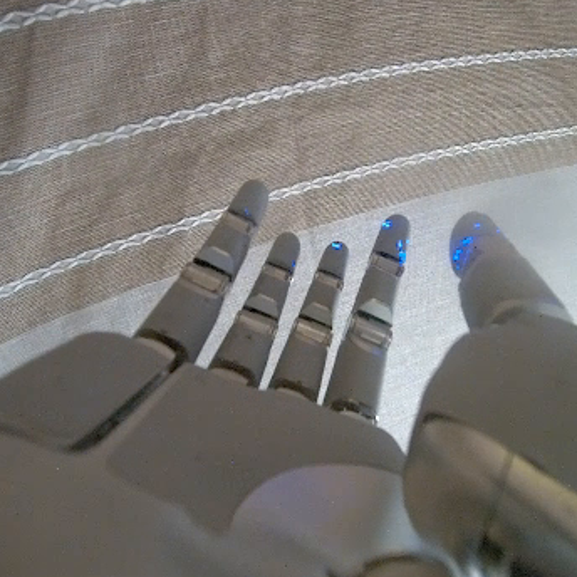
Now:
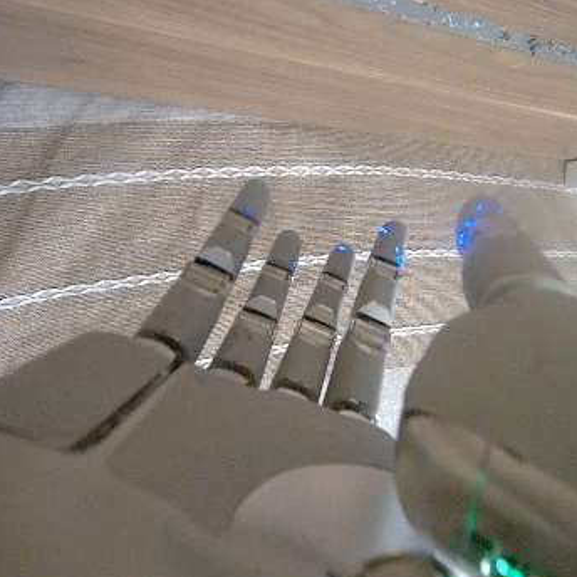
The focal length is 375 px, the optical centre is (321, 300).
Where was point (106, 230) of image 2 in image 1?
[115, 67]
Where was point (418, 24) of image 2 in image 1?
out of view
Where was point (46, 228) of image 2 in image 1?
[54, 69]
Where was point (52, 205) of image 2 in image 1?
[53, 40]
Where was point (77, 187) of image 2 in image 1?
[76, 14]
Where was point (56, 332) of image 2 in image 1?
[91, 187]
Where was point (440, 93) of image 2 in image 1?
out of view
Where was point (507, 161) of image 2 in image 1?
out of view
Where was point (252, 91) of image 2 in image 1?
out of view
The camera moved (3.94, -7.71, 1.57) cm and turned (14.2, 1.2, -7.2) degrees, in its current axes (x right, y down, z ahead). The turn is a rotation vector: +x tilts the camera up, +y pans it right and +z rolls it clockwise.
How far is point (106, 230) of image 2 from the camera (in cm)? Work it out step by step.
Match in image 1: (115, 67)
Lens distortion: small, but non-square pixels can throw off triangulation
Depth by eye ~ 42.1 cm
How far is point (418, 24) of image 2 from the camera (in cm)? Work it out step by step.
Match in image 1: out of view, so can't triangulate
Depth by eye ~ 24.3 cm
